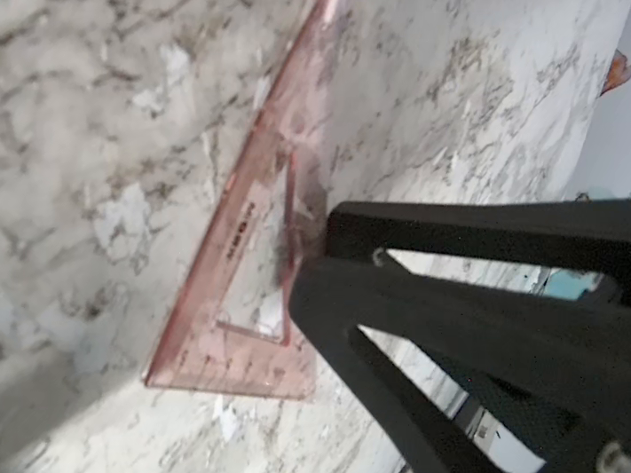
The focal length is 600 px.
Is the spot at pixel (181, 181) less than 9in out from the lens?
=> yes
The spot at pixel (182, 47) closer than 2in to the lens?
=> no
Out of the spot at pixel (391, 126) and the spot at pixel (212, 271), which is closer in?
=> spot at pixel (212, 271)
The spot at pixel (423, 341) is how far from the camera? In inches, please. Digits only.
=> 4.8
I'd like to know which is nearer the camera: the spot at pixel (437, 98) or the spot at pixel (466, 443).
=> spot at pixel (466, 443)
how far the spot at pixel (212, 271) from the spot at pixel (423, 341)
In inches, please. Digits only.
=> 1.6
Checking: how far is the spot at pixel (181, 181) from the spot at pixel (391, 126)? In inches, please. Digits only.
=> 3.7
